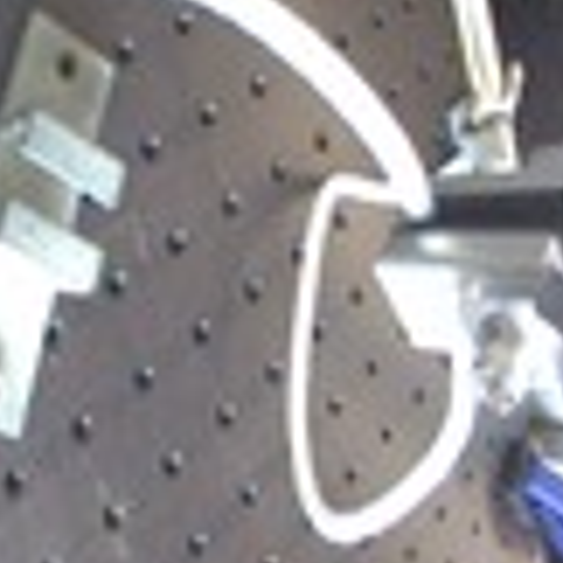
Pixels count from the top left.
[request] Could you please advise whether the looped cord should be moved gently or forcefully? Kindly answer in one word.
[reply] Gently
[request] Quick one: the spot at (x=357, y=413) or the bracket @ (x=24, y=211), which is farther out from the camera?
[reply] The spot at (x=357, y=413).
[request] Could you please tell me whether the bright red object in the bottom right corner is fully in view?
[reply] The object in the bottom right corner is blue rather than red, and it is cut off by the edge of the photo.
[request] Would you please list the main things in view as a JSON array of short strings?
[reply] ["board with holes", "white cord", "pale angular pieces on the left", "metallic and white parts on the right", "blue object at the lower right"]
